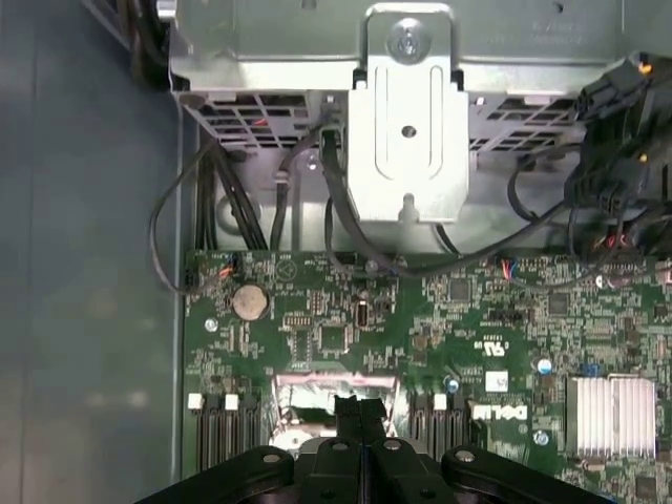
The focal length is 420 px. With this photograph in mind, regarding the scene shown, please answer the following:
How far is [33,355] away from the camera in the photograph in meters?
0.128

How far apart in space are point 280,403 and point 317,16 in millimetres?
199

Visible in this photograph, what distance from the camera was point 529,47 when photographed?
6.58 inches

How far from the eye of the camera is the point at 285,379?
242 millimetres

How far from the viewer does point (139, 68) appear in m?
0.178

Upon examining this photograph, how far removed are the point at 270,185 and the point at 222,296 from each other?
76 mm

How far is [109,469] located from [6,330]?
3.50 inches

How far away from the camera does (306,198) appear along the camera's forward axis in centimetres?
26.3

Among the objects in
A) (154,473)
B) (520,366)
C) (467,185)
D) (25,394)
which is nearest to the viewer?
(25,394)

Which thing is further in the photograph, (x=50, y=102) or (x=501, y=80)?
(x=501, y=80)

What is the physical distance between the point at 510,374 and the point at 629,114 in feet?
0.490

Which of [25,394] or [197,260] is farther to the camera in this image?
[197,260]

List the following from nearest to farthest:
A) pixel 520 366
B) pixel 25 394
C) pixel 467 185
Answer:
pixel 25 394 → pixel 467 185 → pixel 520 366

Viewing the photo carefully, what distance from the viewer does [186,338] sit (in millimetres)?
247

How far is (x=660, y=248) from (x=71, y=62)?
31.0cm

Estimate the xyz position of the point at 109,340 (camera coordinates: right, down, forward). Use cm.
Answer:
(-9.5, 3.5, 17.3)

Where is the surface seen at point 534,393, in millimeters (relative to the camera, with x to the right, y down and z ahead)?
(117, 80, 242)

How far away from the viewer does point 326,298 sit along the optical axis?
24.7 centimetres

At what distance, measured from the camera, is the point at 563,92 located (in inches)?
6.67

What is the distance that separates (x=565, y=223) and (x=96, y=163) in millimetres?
242

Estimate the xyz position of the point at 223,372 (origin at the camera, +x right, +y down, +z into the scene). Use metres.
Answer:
(-0.067, 0.069, 0.247)

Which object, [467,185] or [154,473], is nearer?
[467,185]

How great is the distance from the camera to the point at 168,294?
232 millimetres
